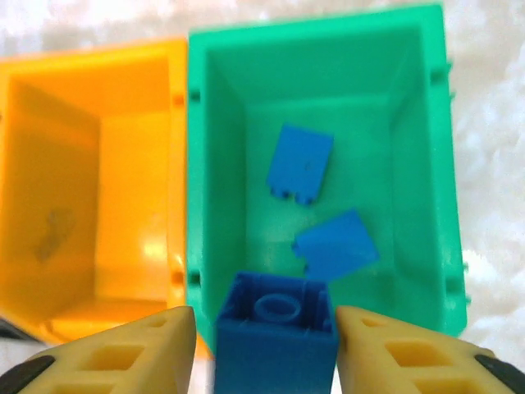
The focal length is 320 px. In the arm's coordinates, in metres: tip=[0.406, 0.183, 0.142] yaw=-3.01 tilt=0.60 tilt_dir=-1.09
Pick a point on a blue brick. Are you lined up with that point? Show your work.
Blue brick: pixel (276, 349)
Where the gripper would land if lowered vertically: (264, 322)
Gap right in the picture ≈ 0.005 m
Gap up in the picture ≈ -0.005 m
Picture right, in the arm's axes = (cos(yaw), sin(yaw)) = (cos(-3.01), sin(-3.01)) = (-0.991, -0.131)
Picture up, in the arm's axes = (-sin(yaw), cos(yaw)) = (0.131, -0.991)
Move = gap right · picture right + gap up · picture up = 0.005 · (-0.991, -0.131) + (-0.005) · (0.131, -0.991) = (-0.006, 0.004) m
Target = tip + move = (0.406, 0.183) + (-0.006, 0.004) = (0.400, 0.187) m
Distance to move = √((-0.006)² + 0.004²) = 0.007 m
Lined up (within 0.02 m)? 0.007 < 0.02, so yes
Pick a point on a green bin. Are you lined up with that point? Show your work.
Green bin: pixel (410, 123)
Where the gripper would land if lowered vertically: (264, 322)
Gap right in the picture ≈ 0.059 m
Gap up in the picture ≈ 0.081 m
Picture right, in the arm's axes = (cos(yaw), sin(yaw)) = (cos(-3.01), sin(-3.01)) = (-0.991, -0.131)
Picture up, in the arm's axes = (-sin(yaw), cos(yaw)) = (0.131, -0.991)
Move = gap right · picture right + gap up · picture up = 0.059 · (-0.991, -0.131) + 0.081 · (0.131, -0.991) = (-0.048, -0.088) m
Target = tip + move = (0.406, 0.183) + (-0.048, -0.088) = (0.358, 0.095) m
Distance to move = √((-0.048)² + (-0.088)²) = 0.100 m
Lined up (within 0.02 m)? 0.100 ≥ 0.02, so no
